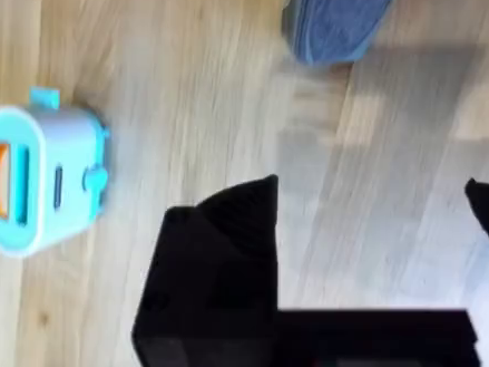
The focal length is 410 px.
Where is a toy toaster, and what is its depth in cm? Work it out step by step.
Location: (43, 138)
Opposite edges: (45, 88), (45, 247)
Apparent size = 247 - 88 = 159 px
Physical size ~ 14.2 cm
Depth = focal length * physical size / apparent size = 410 * 14.2 / 159 = 36.6 cm
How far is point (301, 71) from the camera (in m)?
0.36
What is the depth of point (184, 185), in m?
0.41
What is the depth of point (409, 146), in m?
0.35
